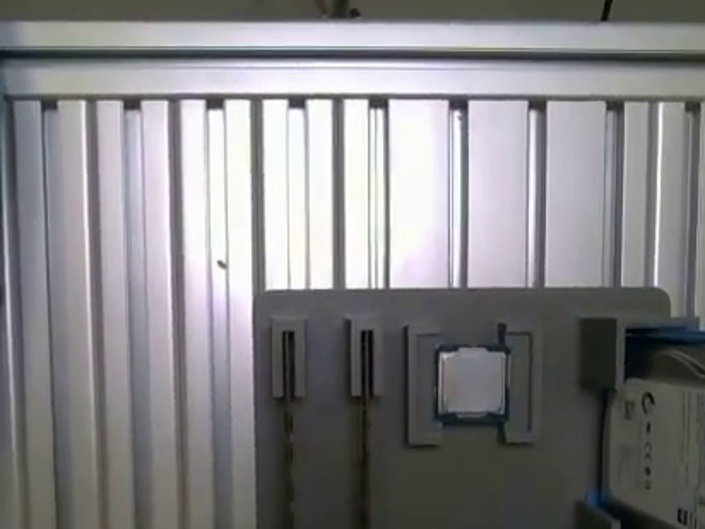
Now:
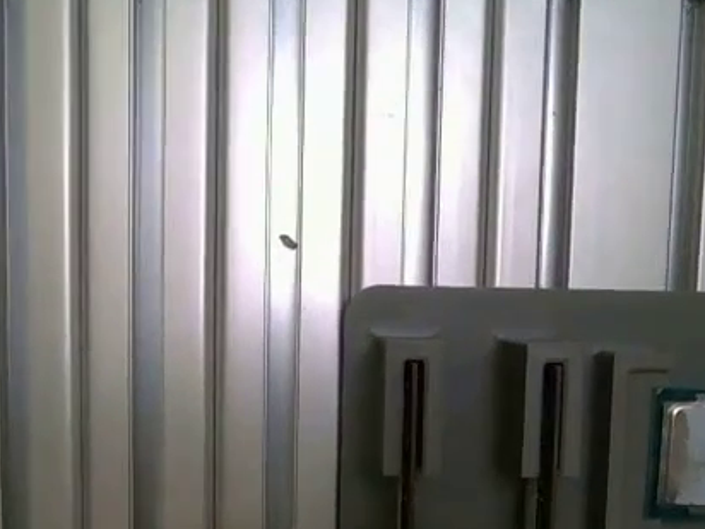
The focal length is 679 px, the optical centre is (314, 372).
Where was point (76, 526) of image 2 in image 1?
[97, 439]
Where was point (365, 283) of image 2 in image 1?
[266, 288]
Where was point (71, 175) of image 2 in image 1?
[89, 228]
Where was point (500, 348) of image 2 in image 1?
[345, 324]
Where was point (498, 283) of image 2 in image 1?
[347, 285]
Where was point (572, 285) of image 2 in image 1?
[390, 285]
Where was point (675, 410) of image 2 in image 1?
[444, 357]
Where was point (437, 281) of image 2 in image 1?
[310, 285]
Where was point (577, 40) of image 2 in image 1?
[388, 140]
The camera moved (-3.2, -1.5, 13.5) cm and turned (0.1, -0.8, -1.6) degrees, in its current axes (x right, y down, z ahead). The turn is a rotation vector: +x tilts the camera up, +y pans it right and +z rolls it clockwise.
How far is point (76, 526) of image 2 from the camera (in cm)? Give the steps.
Same point in image 1: (97, 439)
Lens distortion: small
With the camera's turn undone = (97, 439) rotated by (-0.1, 0.8, 1.6) degrees = (106, 434)
Disparity in y = 434 - 526 = -92 px
Pixels from centre = 434 - 372 = 62 px
Depth = (focal length * move down - pixels from centre * move ahead) / disparity = (679 * (-1.5) - 62 * 13.5) / (-92) = (-1018.5 - 837) / (-92) = -1855.5 / (-92) = 20.2 cm
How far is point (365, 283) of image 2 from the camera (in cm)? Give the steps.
Same point in image 1: (266, 288)
Lens distortion: small
With the camera's turn undone = (266, 288) rotated by (-0.1, 0.8, 1.6) degrees = (278, 288)
Disparity in x = 278 - 365 = -87 px
Pixels from centre = 278 - 314 = -36 px
Depth = (focal length * move right - pixels from centre * move ahead) / disparity = (679 * (-3.2) - (-36) * 13.5) / (-87) = (-2172.8 - (-486)) / (-87) = -1686.8 / (-87) = 19.4 cm
